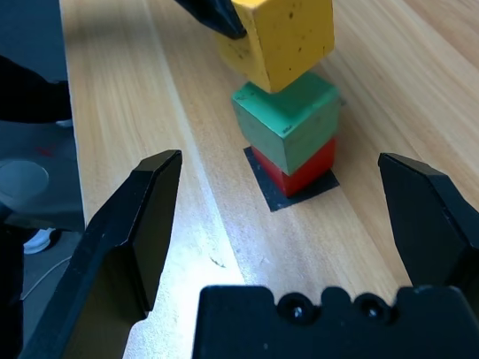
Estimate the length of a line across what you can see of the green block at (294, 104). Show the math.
Real size ≈ 5.7 cm
Endpoints: (251, 146), (322, 78)
Size in pixels = √((322 − 251)² + (146 − 78)²) = 98 px
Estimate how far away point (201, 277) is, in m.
0.212
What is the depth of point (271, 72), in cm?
14.4
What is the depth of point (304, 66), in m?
0.154
